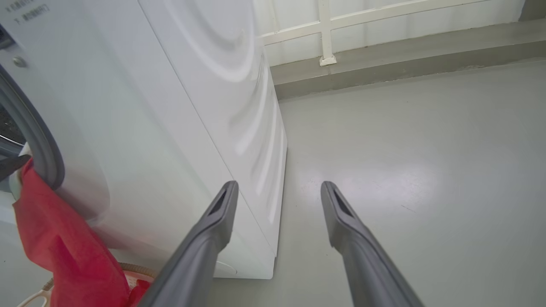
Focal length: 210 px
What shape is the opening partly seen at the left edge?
Round
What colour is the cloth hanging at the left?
Red
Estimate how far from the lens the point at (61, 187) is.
10.8 in
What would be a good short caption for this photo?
Gripper beside a front-loading washer
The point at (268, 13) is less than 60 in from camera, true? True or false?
true
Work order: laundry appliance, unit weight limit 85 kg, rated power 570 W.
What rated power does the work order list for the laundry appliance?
The work order lists a rated power of 570 W.
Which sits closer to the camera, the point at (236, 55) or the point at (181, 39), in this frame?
the point at (181, 39)
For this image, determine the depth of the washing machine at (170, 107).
6.9 in
